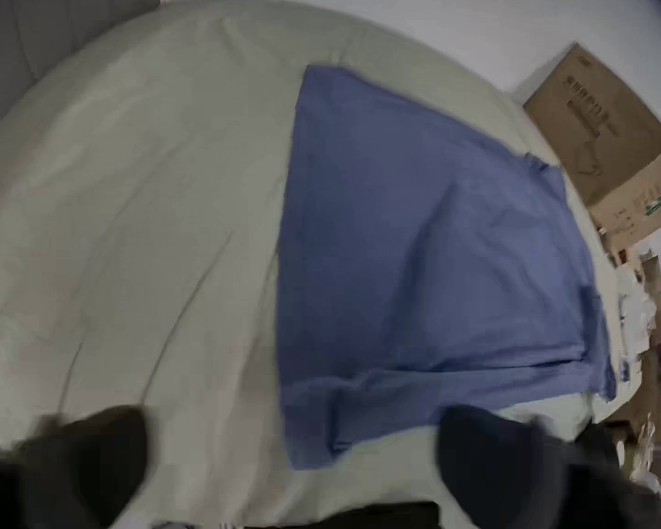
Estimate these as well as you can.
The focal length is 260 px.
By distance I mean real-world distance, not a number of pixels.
Pixel (108, 293) and pixel (166, 150): distance? A rough figure will do. Answer: The vector from pixel (108, 293) to pixel (166, 150) has a length of 0.13m.
Pixel (333, 289) — depth? A rough figure will do. Answer: Pixel (333, 289) appears at a camera distance of 0.19m.
how far away is pixel (333, 289) from pixel (135, 312)
A rough figure will do. Answer: Straight-line distance, pixel (135, 312) to pixel (333, 289): 0.14m.
How far is pixel (351, 271) away from pixel (246, 327)? A rough figure will do. Answer: The vector from pixel (351, 271) to pixel (246, 327) has a length of 0.09m.
What distance is pixel (351, 271) from the camera at? A rough figure will do. Answer: Relative to the camera, pixel (351, 271) sits at a depth of 0.20m.
Tell me the distance from the camera to pixel (166, 150). A rough figure will do. Answer: Pixel (166, 150) sits 0.19m from the camera.
